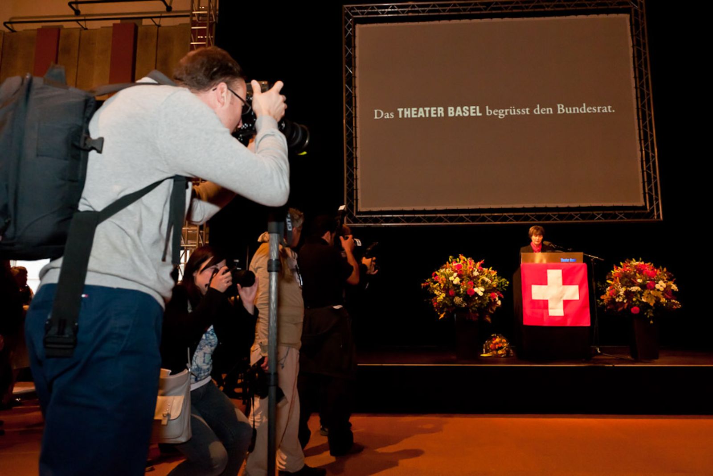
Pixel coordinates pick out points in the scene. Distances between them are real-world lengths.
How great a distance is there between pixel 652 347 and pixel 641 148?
2.43 meters

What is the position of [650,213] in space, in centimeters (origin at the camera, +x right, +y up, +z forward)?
(341, 29, 621)

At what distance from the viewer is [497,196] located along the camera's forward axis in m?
6.16

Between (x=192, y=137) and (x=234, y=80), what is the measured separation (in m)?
0.28

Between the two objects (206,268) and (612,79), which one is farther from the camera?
(612,79)

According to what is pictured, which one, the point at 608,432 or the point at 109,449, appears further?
the point at 608,432

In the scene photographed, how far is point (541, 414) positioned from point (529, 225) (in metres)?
2.85

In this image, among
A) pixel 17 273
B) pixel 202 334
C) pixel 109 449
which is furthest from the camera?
pixel 17 273

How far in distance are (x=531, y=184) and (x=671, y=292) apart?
1.81m

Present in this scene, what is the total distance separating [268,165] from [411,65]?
572 cm

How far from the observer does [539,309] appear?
5.33 metres

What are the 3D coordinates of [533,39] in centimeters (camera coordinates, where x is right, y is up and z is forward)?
(209, 235, 633)

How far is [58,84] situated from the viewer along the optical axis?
1.03 meters

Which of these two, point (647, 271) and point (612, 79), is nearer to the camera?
point (647, 271)

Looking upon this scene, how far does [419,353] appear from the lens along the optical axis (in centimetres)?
597

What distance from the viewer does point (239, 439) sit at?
7.12ft

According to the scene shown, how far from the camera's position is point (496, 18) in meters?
6.40

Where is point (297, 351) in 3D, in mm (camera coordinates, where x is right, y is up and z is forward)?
(-344, -665, 3148)

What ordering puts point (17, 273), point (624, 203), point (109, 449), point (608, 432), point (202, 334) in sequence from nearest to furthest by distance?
1. point (109, 449)
2. point (202, 334)
3. point (608, 432)
4. point (17, 273)
5. point (624, 203)

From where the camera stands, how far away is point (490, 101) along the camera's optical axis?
6.29 m

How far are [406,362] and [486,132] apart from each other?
2913 mm

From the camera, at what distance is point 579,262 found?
536 centimetres

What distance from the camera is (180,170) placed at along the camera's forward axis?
1.04 m
